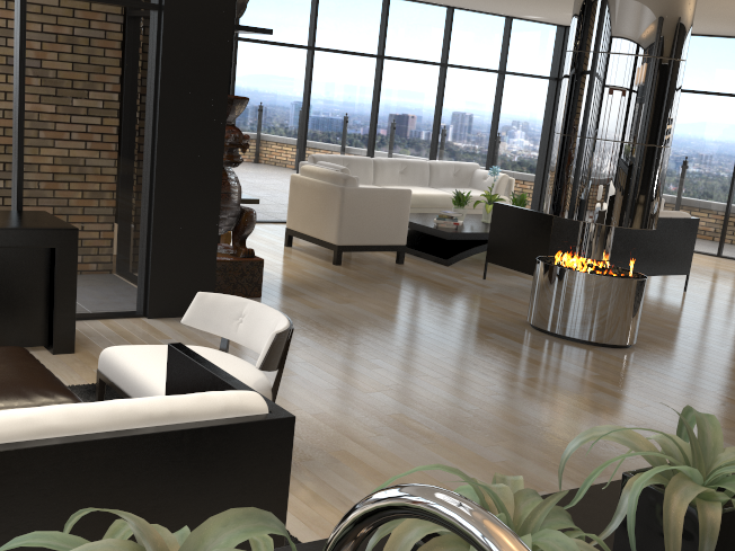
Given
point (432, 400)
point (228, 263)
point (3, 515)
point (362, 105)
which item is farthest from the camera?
point (362, 105)

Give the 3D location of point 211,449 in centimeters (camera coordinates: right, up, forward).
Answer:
(-43, -48, 272)

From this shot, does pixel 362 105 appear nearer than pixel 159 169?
No

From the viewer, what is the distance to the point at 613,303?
7.26 m

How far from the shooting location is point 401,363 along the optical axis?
633 centimetres

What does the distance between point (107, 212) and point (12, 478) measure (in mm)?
4320

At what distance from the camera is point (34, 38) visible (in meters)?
6.08

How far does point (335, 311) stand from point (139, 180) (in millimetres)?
1818

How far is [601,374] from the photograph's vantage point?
259 inches

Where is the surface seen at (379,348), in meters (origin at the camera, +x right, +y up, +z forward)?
(0.08, -0.49, 6.63)

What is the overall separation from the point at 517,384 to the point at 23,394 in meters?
3.33

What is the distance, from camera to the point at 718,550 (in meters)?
1.27

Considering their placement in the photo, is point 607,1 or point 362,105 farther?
point 362,105

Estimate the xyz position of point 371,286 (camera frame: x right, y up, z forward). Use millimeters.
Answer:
(34, -101, 8663)

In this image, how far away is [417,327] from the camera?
7352 mm

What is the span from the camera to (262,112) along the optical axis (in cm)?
1149

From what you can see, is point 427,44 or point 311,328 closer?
point 311,328

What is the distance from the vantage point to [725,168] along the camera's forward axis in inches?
506

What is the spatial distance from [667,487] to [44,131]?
565 cm

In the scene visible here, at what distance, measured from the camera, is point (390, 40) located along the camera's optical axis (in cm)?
1227

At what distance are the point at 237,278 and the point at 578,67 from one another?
296 cm

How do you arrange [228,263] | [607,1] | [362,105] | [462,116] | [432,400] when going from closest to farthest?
[432,400] < [607,1] < [228,263] < [362,105] < [462,116]

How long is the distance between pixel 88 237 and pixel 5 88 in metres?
1.05
